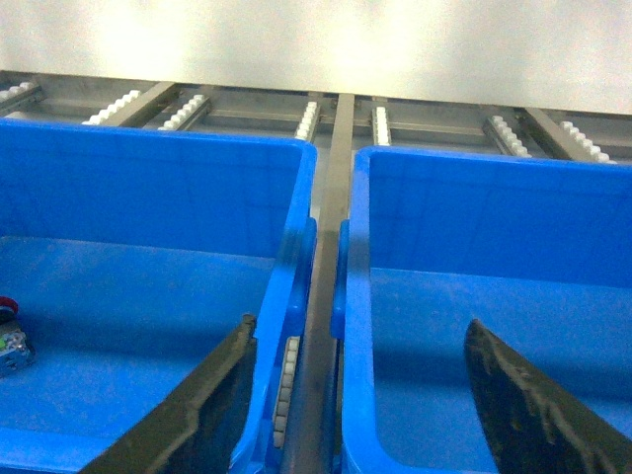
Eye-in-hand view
The depth of the spot at pixel (28, 112) exceeds that of the spot at pixel (148, 144) by 596 mm.
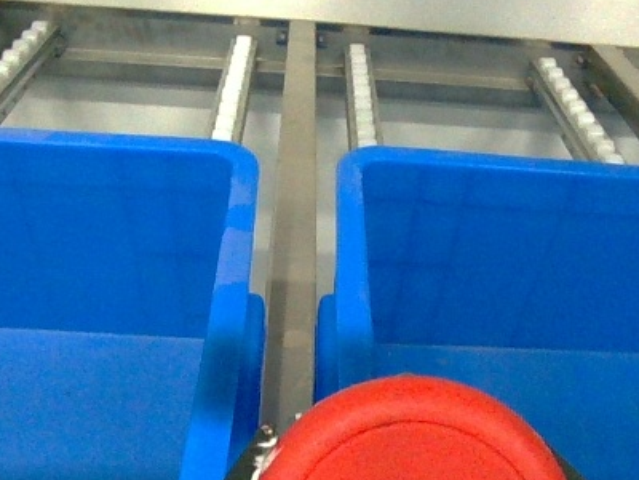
The depth of the spot at pixel (139, 183) exceeds that of the spot at pixel (216, 332) by 112 mm.
